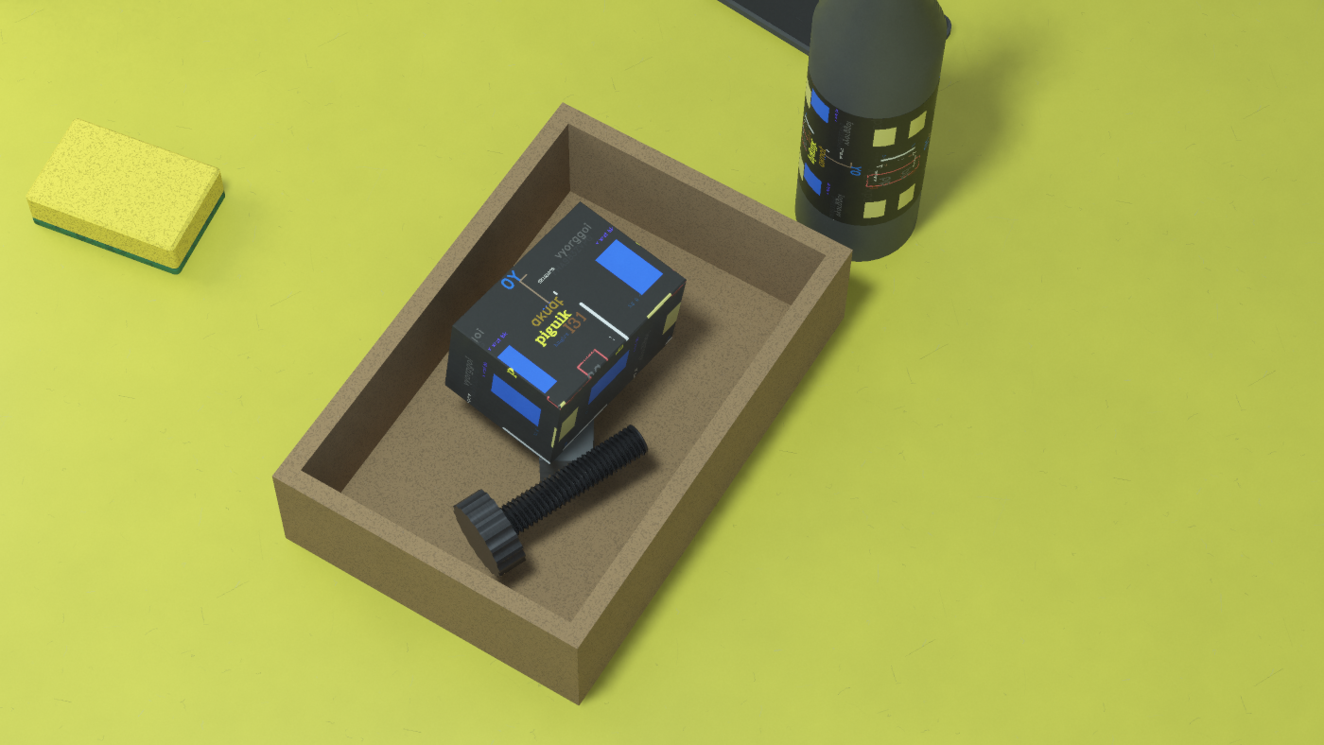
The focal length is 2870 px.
the box near (564, 332) distance from viewpoint (m) ... 1.61
distance from camera to the sponge near (126, 196) (m) ... 1.74
lens-to-pixel (378, 528) distance (m) ... 1.57
pixel (133, 192) range from camera (m) ... 1.74
estimated depth of the bolt near (540, 500) (m) ... 1.62
Euclidean the box near (564, 332)–the bolt near (540, 500) (m) ... 0.10
pixel (589, 330) z-depth (m) ... 1.61
